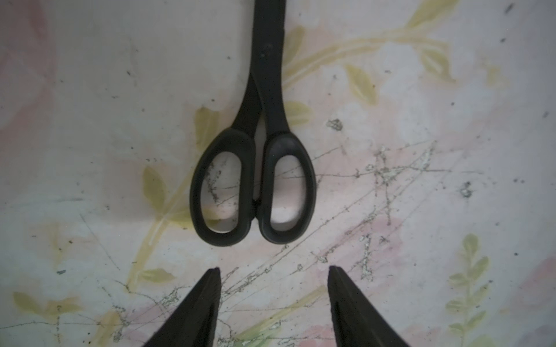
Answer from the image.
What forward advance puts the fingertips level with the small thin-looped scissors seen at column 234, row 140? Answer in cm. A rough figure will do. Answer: 3
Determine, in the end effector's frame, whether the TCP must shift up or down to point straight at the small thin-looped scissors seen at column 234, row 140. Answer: up
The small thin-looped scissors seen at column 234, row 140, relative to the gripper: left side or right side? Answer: left
